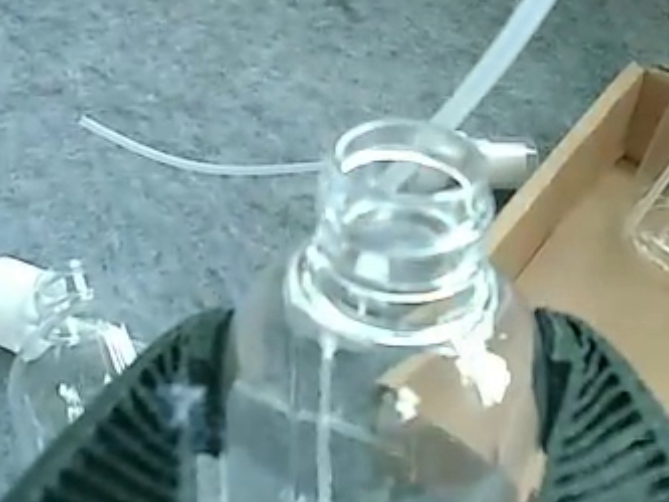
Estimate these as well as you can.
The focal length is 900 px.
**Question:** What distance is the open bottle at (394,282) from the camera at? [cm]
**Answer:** About 10.5cm.

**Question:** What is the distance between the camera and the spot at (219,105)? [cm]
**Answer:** About 32.4cm.

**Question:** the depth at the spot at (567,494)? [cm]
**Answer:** About 9.0cm.

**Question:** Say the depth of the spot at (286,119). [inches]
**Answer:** About 12.7in.

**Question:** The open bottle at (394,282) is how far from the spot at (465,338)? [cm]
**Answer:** About 1.1cm.

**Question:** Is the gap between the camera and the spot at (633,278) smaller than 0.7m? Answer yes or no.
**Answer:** Yes.

